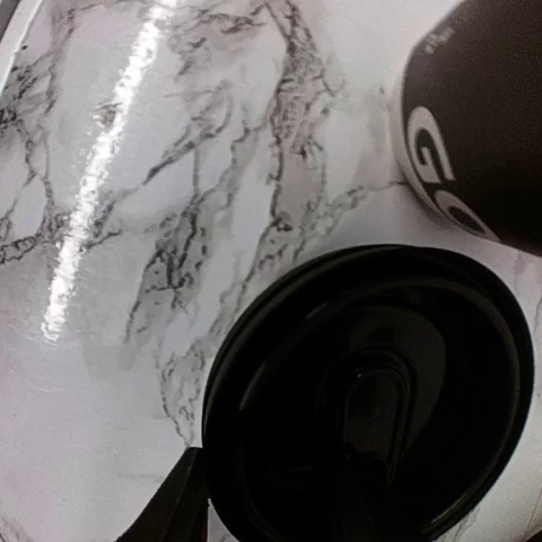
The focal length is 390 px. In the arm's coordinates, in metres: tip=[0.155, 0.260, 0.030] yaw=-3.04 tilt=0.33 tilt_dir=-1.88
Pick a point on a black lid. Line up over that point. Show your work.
Black lid: pixel (370, 384)
Spot straight below the gripper: (266, 452)
Offset right in the image ≈ 0.031 m
Offset up in the image ≈ 0.017 m
Image right, in the arm's axes = (cos(yaw), sin(yaw)) = (cos(-3.04), sin(-3.04)) = (-0.995, -0.101)
Image up, in the arm's axes = (-sin(yaw), cos(yaw)) = (0.101, -0.995)
Move = offset right * image right + offset up * image up = 0.031 * (-0.995, -0.101) + 0.017 * (0.101, -0.995) = (-0.029, -0.020) m
New position = tip + move = (0.155, 0.260) + (-0.029, -0.020) = (0.126, 0.240) m
Distance to move = sqrt((-0.029)^2 + (-0.020)^2) = 0.035 m
Lined up already (within 0.02 m)? 0.035 >= 0.02, so no
